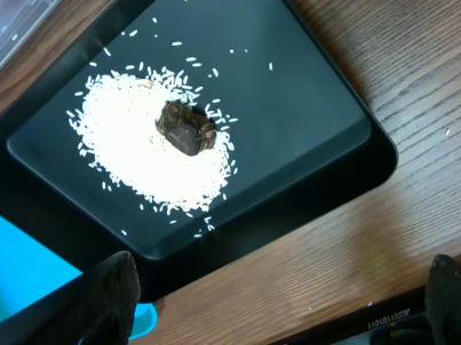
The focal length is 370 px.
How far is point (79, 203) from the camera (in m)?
0.325
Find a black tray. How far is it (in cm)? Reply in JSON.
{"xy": [315, 149], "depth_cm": 28.4}
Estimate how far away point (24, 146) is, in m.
0.295
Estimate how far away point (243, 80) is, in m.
0.257
